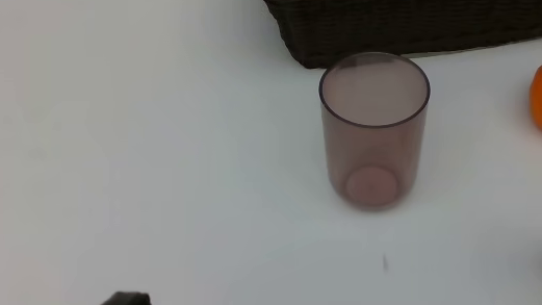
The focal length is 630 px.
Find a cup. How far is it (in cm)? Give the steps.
Position in the image: (375, 94)
Edge pixels: (375, 53), (375, 208)
Apparent span = 208 - 53 = 155 px
Physical span ≈ 10.9 cm
Distance from the camera = focal length · physical span / apparent span = 630 · 10.9 / 155 = 44.3 cm
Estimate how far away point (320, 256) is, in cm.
43.4
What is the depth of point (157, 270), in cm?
43.2
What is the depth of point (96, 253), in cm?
44.2
